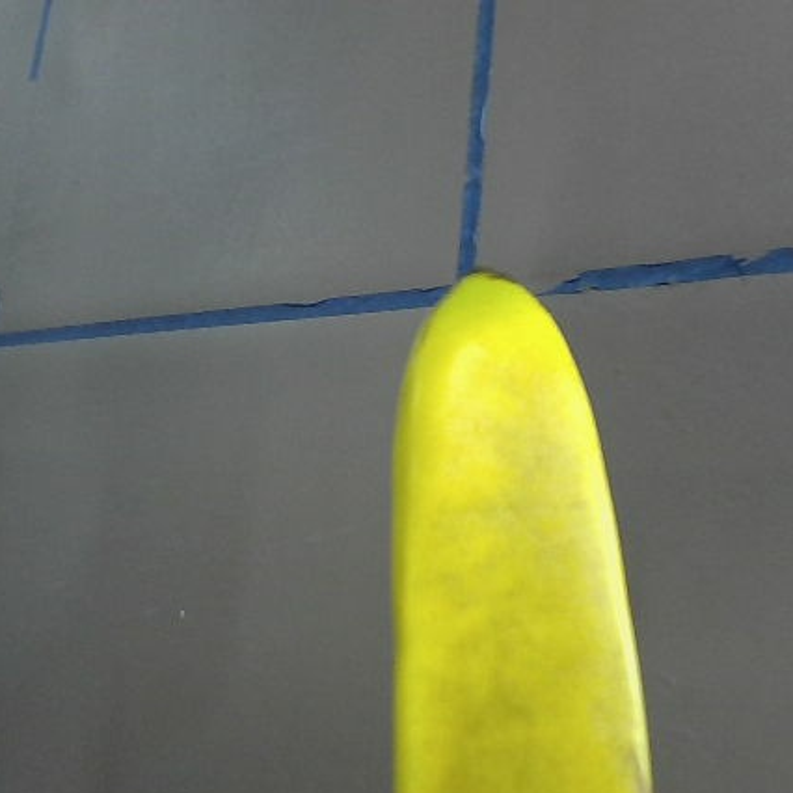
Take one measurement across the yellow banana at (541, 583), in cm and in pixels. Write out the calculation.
Physical size ≈ 3.4 cm
Endpoints: (395, 585), (624, 582)
Apparent size = √((624 − 395)² + (585 − 582)²) = 229 px
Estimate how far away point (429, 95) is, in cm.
44.7
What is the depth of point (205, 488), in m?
0.48
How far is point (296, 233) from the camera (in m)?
0.48
